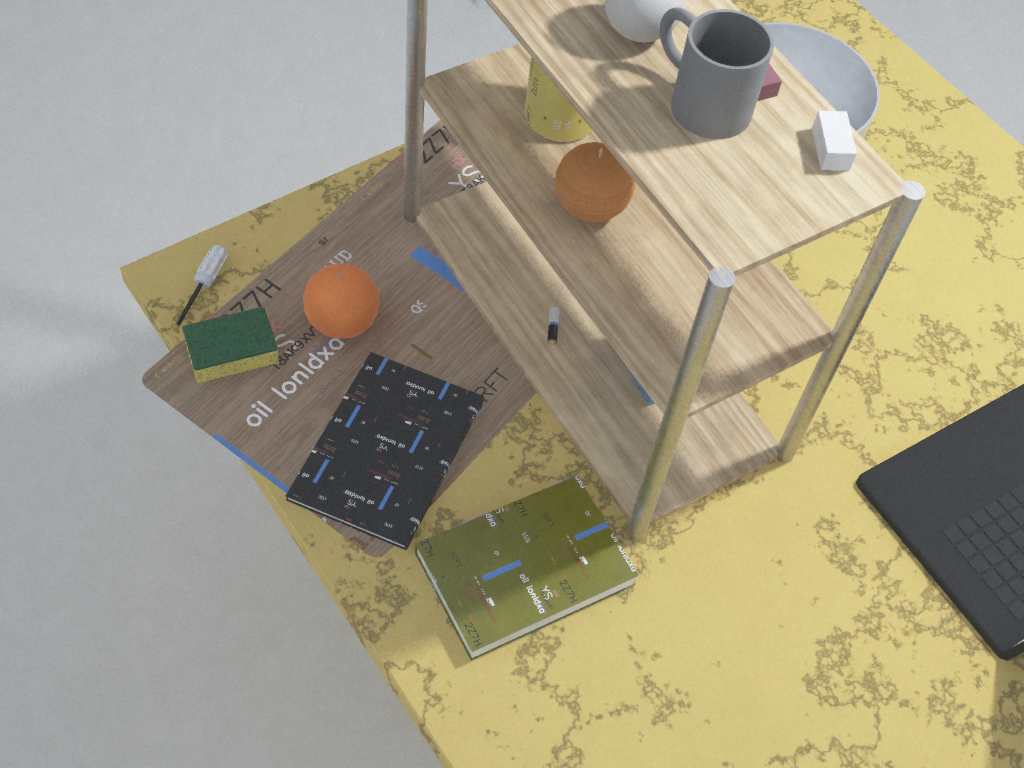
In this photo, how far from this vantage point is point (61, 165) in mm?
2346

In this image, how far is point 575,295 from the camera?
1.232m

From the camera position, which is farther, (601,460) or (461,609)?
(601,460)

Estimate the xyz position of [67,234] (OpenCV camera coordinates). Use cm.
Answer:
(-75.4, -25.4, 226.3)

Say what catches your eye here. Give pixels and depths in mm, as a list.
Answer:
- book [386, 450]: 1352 mm
- mug [710, 84]: 1024 mm

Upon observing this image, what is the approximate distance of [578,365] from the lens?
1430mm

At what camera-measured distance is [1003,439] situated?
1.416 m

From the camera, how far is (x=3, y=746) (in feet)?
5.836

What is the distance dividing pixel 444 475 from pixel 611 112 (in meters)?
0.438

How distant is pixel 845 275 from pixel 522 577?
1.823 ft

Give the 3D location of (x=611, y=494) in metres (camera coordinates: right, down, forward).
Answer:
(0.101, 0.112, 1.349)

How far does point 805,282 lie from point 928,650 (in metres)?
0.450

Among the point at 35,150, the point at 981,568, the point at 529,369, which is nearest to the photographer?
the point at 981,568

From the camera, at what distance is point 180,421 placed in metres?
2.077

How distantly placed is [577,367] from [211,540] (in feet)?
2.580

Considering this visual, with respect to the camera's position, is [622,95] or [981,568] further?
[981,568]

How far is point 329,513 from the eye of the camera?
130.7 centimetres

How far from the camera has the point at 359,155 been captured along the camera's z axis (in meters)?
2.414
